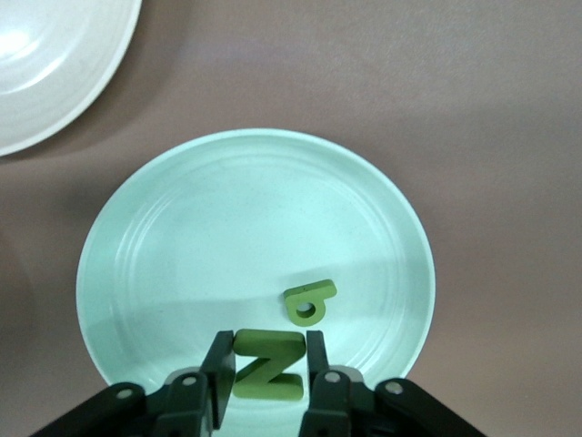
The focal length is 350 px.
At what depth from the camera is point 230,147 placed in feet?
0.600

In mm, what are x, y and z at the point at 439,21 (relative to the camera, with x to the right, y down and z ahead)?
(80, -108, 190)

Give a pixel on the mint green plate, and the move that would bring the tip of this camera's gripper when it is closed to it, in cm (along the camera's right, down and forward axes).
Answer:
[182,237], offset (-5.4, -5.0, 4.1)

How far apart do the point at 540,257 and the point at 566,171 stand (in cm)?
5.8

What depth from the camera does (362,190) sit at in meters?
0.200

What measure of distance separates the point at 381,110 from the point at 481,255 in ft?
0.382

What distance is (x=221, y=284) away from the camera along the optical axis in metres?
0.215

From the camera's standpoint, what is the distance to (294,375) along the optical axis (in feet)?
0.500

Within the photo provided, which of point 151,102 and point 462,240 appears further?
point 462,240

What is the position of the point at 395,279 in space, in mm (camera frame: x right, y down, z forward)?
(63, 36, 217)

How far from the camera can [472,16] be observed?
19.1 centimetres

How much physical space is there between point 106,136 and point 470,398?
0.304m

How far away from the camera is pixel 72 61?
0.565 feet

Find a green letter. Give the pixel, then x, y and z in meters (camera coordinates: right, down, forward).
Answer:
(308, 303), at (0.010, 0.052, 0.219)

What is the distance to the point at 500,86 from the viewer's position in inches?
7.95

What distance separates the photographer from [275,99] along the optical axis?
19.5 centimetres

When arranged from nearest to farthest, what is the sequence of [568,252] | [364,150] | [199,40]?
[199,40]
[364,150]
[568,252]

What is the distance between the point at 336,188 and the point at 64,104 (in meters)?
0.145
